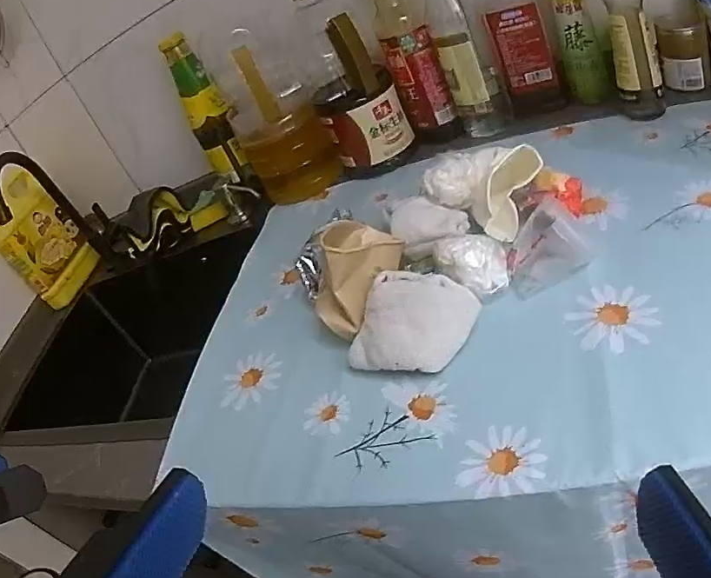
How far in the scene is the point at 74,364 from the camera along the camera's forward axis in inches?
31.55

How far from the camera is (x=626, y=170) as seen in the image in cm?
45.8

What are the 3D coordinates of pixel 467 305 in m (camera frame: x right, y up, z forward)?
(0.080, -0.012, 0.376)

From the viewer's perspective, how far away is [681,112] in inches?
19.42

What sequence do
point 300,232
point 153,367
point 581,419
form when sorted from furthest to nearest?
point 153,367 → point 300,232 → point 581,419

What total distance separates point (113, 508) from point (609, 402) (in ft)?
1.464

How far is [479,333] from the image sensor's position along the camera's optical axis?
391 millimetres

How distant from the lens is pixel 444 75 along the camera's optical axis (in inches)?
23.48

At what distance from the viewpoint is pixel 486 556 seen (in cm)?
36.6

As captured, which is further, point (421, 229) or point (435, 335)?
point (421, 229)

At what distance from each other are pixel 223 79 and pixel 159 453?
1.518ft

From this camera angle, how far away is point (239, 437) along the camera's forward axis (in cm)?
42.0

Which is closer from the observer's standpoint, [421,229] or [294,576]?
[421,229]

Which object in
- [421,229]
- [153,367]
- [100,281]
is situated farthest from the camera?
[153,367]

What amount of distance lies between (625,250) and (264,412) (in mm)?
321

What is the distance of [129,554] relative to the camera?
0.082m

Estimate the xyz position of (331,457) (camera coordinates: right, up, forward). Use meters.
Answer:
(-0.018, -0.119, 0.366)

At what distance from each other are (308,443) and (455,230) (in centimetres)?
20.5

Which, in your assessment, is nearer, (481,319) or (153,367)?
(481,319)

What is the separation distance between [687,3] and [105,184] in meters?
0.943

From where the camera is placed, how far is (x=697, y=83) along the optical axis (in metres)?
0.505

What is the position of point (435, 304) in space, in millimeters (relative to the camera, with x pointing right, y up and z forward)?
(55, -11, 369)

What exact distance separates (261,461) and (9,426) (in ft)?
1.743
